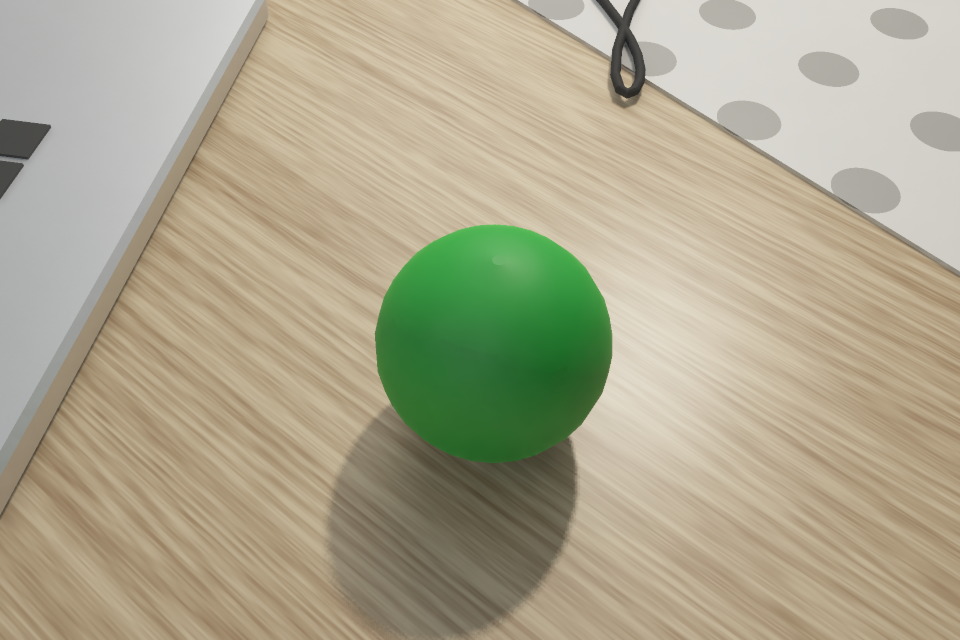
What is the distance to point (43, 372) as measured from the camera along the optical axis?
0.811ft

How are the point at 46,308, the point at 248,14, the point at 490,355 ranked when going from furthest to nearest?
the point at 248,14, the point at 46,308, the point at 490,355

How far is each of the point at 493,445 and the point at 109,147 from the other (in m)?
0.167

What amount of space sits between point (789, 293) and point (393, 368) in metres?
0.131

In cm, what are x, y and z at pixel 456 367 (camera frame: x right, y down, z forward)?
(-0.5, 1.0, 21.0)

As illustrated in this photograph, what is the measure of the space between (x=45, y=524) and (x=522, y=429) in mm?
116

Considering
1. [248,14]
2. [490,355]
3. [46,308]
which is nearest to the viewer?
[490,355]

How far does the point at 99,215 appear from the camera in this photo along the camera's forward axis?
0.285 m

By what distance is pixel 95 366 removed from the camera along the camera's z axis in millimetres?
264

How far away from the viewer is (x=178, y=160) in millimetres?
307

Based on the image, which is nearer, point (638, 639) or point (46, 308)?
point (638, 639)

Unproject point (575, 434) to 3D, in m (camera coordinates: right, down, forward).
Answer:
(0.025, 0.030, 0.254)

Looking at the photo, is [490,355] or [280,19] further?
[280,19]

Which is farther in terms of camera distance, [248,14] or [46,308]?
[248,14]

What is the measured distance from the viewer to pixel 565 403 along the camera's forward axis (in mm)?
217

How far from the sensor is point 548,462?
248 millimetres

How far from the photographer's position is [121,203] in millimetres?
288

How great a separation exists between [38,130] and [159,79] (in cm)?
4.3

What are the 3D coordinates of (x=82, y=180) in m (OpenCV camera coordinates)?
(-0.119, -0.042, 0.295)

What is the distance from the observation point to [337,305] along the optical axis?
11.06 inches

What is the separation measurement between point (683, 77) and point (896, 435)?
0.518ft

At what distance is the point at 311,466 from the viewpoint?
0.805 ft

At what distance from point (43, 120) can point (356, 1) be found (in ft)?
0.430
